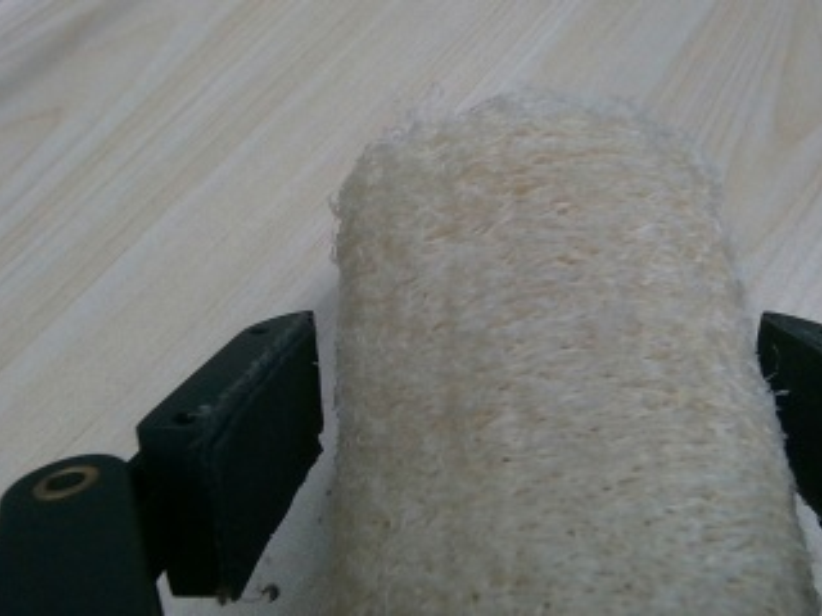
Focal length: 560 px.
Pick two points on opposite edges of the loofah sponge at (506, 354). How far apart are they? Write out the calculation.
True span ≈ 5.3 cm
Edge pixels: (340, 354), (753, 354)
Apparent span = 753 - 340 = 413 px
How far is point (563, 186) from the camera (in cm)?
6.9
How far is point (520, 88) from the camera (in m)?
0.152
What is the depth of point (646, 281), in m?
0.066
